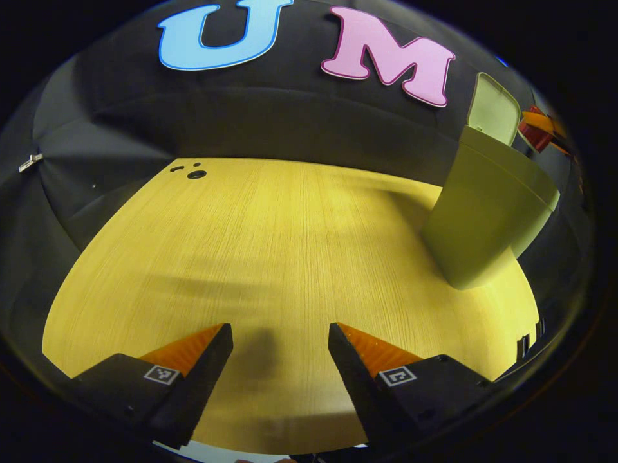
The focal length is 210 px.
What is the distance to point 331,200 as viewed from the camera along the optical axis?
46.1cm

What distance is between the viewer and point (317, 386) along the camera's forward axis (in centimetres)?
16.4

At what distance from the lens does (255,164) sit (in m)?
0.56

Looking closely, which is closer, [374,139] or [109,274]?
[109,274]

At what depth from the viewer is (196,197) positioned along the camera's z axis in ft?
1.30

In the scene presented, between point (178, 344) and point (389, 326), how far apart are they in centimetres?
25.3

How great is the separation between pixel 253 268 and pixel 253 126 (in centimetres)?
41.5

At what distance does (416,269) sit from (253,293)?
28.3cm

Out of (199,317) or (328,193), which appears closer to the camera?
(199,317)

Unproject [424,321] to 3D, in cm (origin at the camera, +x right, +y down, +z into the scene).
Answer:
(18.3, 15.0, 25.1)

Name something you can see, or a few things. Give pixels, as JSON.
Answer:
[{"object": "garbage bin", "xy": [478, 218]}]

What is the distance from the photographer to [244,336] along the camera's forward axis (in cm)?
20.0

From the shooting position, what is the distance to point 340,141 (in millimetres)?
512

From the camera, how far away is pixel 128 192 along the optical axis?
458 mm

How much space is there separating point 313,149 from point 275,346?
0.53 m

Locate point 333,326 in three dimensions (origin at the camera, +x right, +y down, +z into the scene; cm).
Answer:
(2.1, 8.3, 14.3)

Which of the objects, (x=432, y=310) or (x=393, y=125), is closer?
(x=432, y=310)

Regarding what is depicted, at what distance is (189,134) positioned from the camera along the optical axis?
0.44 m
